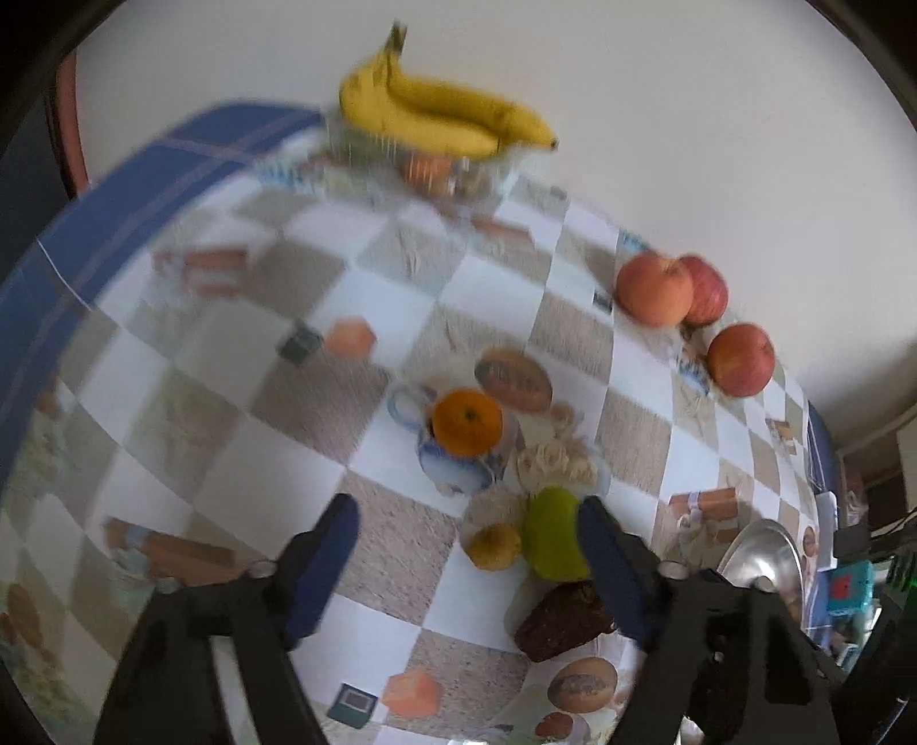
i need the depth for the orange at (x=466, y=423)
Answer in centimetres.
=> about 17.6 centimetres
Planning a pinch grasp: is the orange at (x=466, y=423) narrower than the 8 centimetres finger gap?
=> yes
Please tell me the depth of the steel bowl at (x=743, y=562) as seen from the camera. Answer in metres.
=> about 0.221 metres
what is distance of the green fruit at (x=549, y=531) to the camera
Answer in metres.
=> about 0.163 metres
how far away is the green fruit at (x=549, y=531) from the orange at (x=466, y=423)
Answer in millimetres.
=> about 69 millimetres
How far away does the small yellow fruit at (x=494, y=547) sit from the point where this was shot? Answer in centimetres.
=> about 16.4 centimetres
